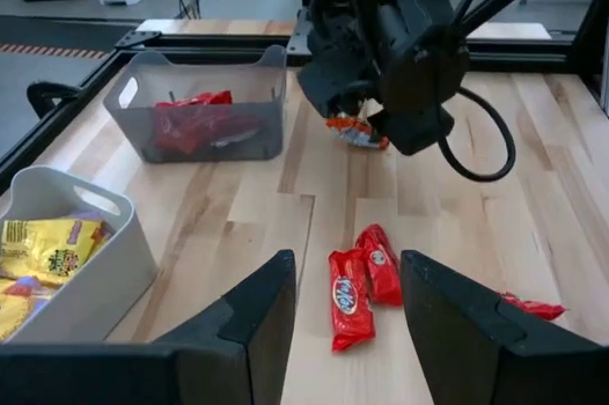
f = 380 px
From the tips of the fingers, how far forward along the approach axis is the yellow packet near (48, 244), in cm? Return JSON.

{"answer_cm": 19.0}

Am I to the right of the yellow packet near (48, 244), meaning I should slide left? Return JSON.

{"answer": true}

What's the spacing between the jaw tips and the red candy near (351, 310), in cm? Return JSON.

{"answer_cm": 20.4}

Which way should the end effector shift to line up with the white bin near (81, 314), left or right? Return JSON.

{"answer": "left"}

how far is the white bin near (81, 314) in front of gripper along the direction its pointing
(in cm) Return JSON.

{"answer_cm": 12.9}

